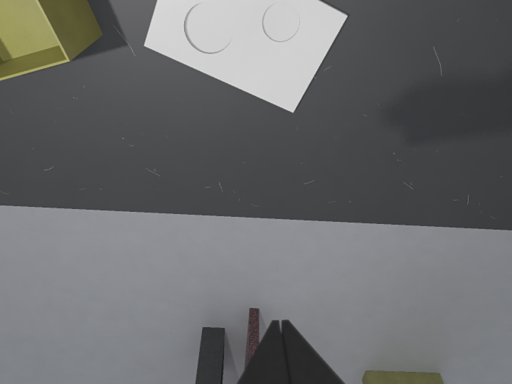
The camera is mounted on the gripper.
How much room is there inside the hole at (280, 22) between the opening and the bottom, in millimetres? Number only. 3
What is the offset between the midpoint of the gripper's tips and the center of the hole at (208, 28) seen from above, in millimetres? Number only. 64
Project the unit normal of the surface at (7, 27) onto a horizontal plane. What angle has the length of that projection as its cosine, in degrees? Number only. 90
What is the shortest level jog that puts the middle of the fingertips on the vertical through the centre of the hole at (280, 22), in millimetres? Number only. 52
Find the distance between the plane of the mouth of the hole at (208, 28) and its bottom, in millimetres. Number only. 5
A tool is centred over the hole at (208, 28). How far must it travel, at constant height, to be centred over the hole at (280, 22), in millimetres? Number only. 56
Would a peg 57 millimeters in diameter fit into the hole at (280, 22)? no
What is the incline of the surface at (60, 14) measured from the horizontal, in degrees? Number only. 90
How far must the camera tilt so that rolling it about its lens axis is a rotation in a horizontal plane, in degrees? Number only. 35
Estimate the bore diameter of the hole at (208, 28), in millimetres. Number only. 38
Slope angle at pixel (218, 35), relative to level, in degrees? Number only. 0
